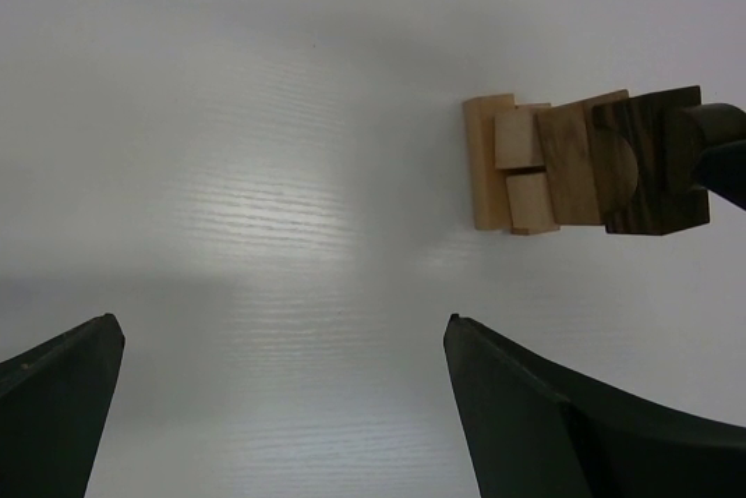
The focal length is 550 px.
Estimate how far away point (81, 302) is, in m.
0.253
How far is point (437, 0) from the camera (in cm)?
30.0
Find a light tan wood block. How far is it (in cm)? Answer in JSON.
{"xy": [487, 182], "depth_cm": 30.4}
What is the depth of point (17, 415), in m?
0.096
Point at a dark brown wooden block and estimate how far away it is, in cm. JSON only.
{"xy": [657, 211], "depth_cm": 23.0}
